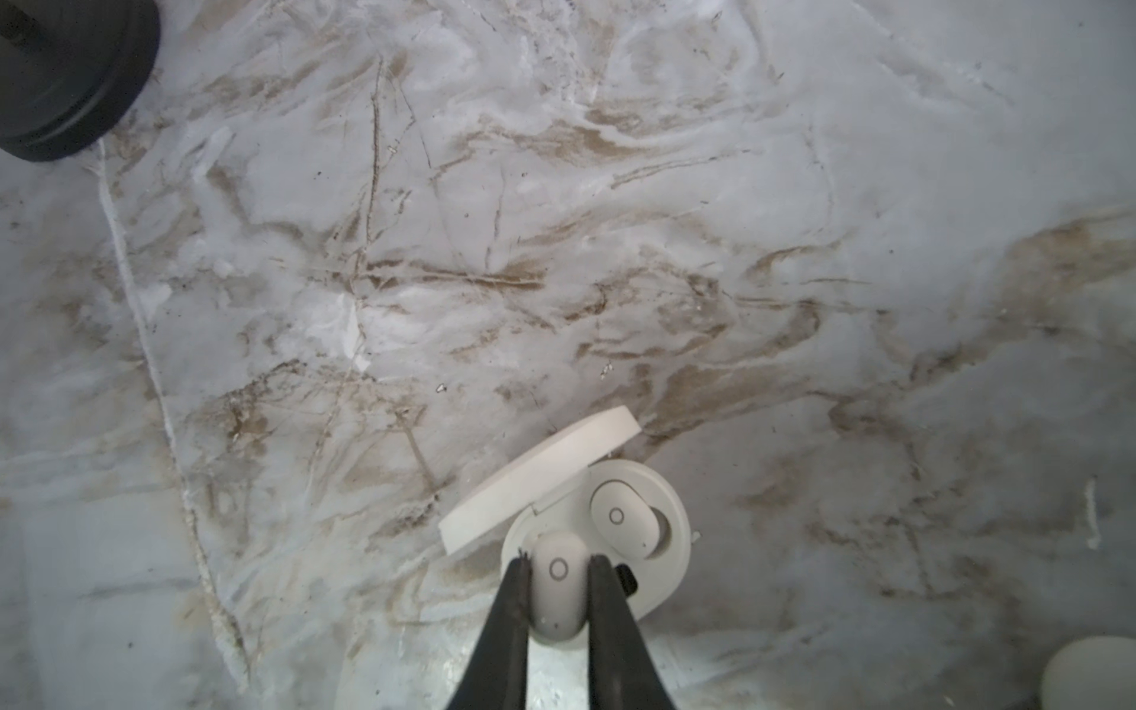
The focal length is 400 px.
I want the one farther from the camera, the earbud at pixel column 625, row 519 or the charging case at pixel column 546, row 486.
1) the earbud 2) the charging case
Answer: 1
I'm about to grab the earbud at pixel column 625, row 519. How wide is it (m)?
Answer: 0.015 metres.
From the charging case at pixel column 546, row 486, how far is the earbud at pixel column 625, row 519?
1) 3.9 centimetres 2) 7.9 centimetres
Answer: 1
